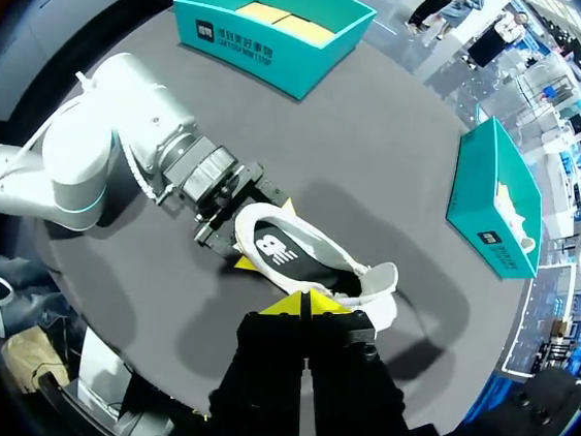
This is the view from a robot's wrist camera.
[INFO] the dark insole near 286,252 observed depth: 0.30 meters
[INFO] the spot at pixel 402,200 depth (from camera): 0.39 meters
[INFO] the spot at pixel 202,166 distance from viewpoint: 0.21 meters
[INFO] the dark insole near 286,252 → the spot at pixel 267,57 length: 0.34 meters
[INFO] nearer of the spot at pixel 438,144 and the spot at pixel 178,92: the spot at pixel 178,92
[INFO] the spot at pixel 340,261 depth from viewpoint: 0.29 meters
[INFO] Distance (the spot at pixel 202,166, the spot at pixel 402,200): 0.36 meters
